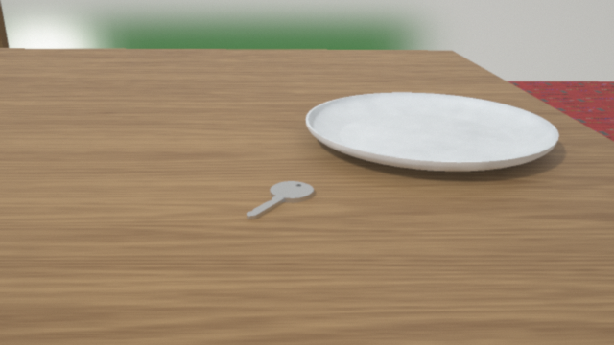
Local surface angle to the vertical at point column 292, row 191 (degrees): 89
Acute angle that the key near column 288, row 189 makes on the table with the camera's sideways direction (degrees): 48
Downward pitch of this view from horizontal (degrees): 21
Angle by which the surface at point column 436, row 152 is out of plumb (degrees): 90
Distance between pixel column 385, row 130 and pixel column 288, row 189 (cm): 15
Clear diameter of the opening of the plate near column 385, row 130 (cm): 20
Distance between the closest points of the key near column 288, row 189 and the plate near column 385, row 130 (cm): 5
